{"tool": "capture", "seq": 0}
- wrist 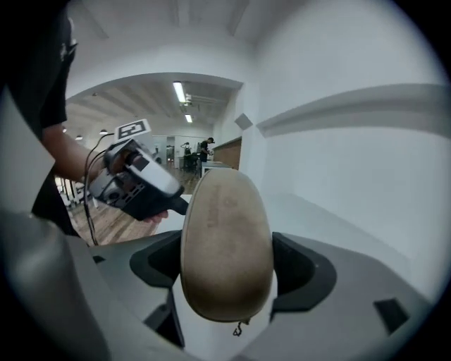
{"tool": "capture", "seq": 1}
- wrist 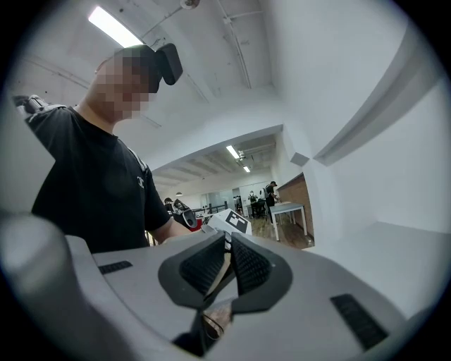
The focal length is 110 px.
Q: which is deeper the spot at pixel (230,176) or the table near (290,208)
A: the spot at pixel (230,176)
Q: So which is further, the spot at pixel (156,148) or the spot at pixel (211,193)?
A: the spot at pixel (211,193)
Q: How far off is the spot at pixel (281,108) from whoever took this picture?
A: 1472 millimeters
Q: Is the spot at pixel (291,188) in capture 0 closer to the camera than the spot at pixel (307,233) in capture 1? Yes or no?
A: yes
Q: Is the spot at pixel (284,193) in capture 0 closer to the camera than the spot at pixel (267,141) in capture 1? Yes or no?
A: yes
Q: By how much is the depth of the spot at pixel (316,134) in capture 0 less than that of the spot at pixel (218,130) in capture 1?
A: 1149 millimeters
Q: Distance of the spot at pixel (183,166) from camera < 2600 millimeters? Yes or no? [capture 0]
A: no
